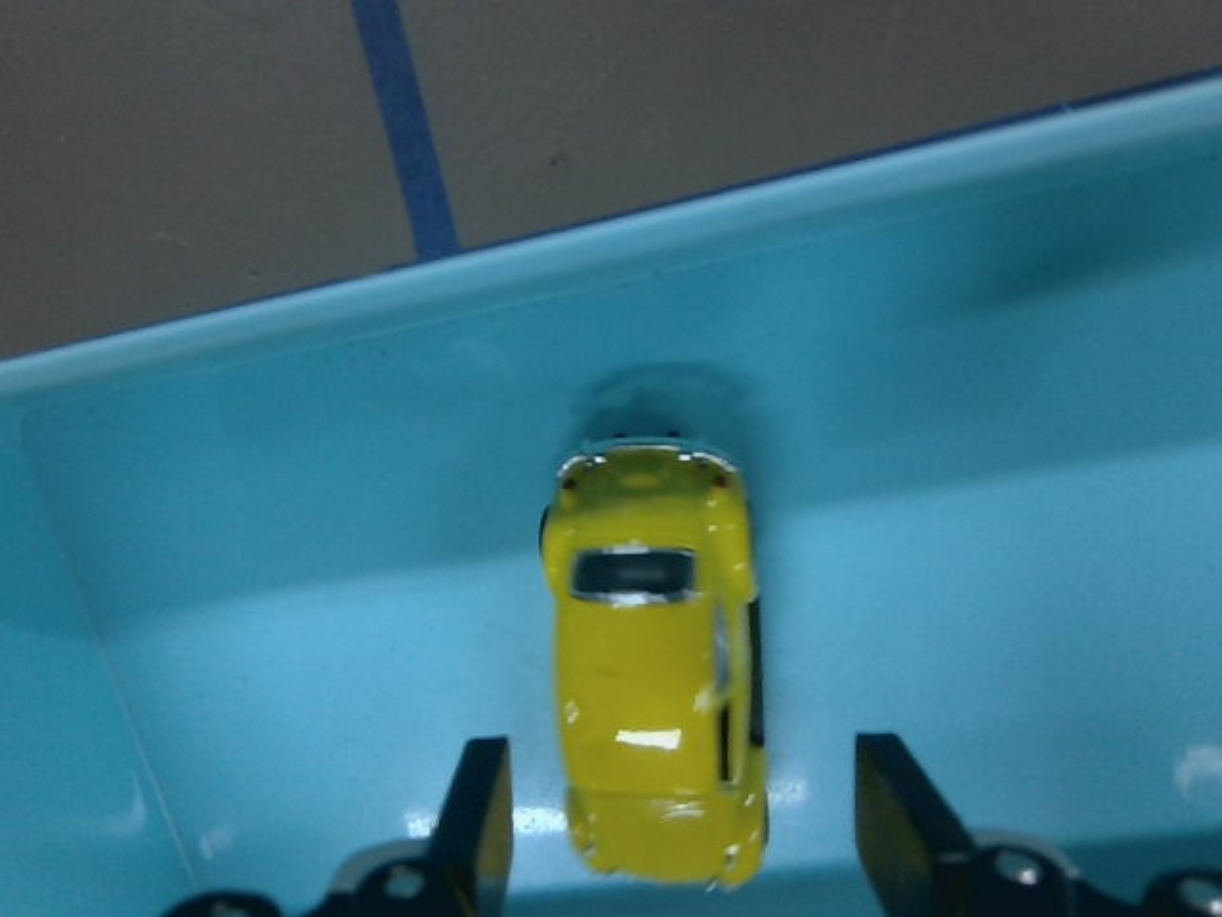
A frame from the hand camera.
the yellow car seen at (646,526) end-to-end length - 9.7 cm.
